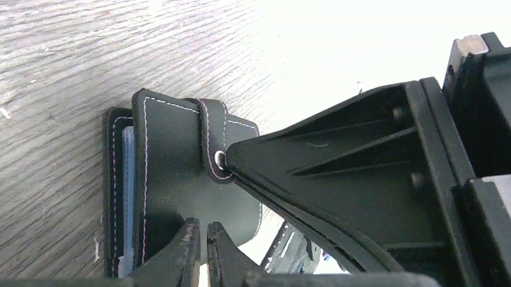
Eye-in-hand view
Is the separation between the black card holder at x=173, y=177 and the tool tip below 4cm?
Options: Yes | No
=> Yes
